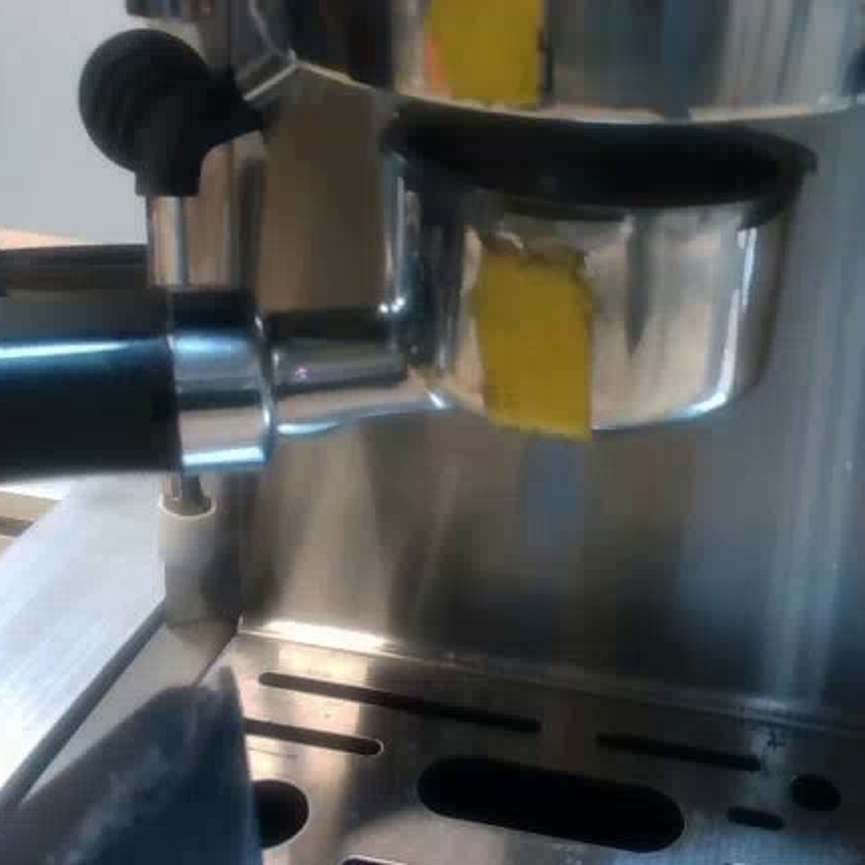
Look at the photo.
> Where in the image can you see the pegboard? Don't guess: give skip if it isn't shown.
skip
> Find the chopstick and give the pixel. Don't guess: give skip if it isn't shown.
skip
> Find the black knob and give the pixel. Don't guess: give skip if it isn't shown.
column 147, row 101
